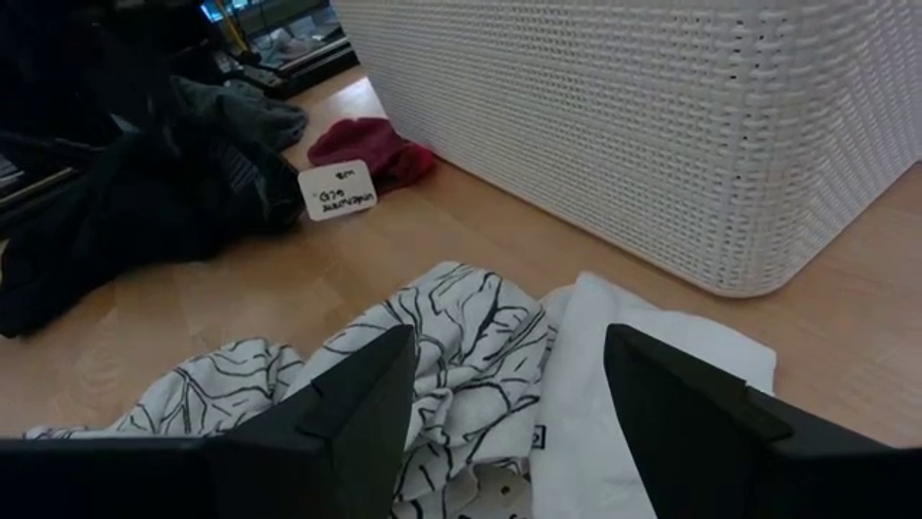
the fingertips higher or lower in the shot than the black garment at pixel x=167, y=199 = lower
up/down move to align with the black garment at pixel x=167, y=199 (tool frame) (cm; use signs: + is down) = 2.7
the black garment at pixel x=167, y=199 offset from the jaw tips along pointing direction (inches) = 10.3
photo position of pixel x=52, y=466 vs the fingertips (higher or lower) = lower
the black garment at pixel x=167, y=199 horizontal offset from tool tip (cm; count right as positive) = -24.5
